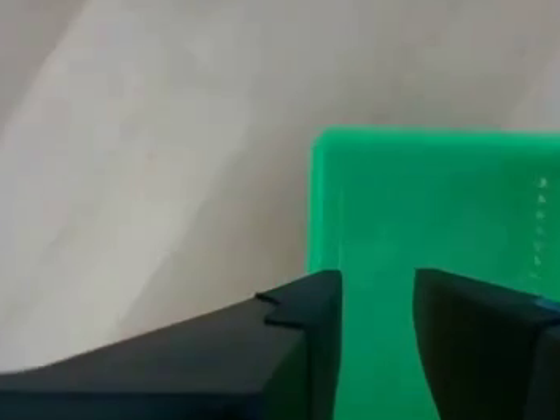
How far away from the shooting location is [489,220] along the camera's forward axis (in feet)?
0.766

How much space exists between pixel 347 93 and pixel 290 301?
0.571 ft

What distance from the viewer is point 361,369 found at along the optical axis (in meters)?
0.245

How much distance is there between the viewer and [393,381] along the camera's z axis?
24.5cm

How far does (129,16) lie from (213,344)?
218mm

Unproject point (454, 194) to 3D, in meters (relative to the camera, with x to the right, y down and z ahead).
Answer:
(0.081, -0.007, 0.234)

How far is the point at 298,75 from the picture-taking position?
0.783 feet

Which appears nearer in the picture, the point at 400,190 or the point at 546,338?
the point at 546,338

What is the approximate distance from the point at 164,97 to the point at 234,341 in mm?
203

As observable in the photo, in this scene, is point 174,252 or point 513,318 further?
point 174,252

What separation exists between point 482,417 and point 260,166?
19.0 centimetres

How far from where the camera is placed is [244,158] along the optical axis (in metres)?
0.245

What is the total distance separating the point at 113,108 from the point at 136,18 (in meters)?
0.042

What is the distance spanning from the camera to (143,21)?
23.9 cm

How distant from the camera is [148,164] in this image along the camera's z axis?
248 millimetres

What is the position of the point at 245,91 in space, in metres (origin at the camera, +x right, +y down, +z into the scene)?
(-0.015, -0.055, 0.241)

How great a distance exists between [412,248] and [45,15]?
0.653ft

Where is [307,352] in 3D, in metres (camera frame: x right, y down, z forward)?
(0.004, 0.017, 0.063)

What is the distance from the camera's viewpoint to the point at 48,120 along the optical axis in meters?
0.248

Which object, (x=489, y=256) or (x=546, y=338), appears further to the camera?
(x=489, y=256)

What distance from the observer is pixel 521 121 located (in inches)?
9.27
